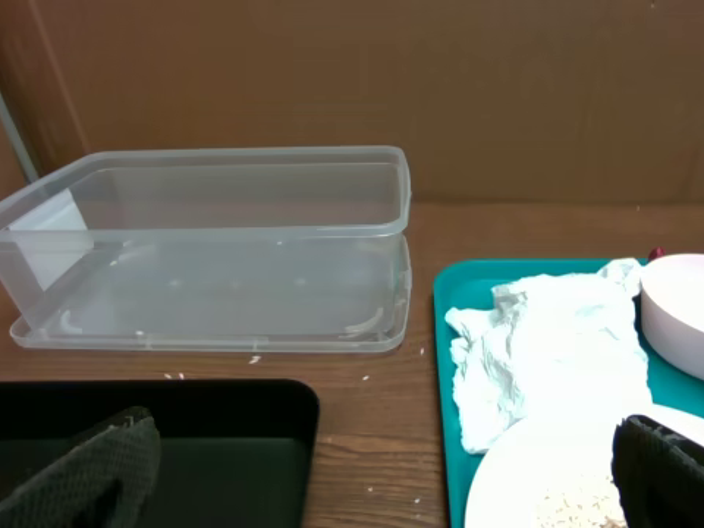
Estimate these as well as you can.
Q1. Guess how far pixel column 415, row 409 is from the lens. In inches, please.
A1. 12.4

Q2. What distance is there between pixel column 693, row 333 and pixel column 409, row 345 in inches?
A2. 7.6

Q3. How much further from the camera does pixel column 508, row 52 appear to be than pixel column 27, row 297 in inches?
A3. 5.2

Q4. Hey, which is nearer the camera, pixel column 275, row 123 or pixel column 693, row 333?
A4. pixel column 693, row 333

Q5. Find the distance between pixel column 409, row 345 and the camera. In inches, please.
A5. 14.6

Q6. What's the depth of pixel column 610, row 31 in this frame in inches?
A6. 19.1

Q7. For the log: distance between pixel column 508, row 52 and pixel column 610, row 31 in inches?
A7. 4.3

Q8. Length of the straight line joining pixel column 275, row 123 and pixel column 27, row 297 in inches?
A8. 13.3

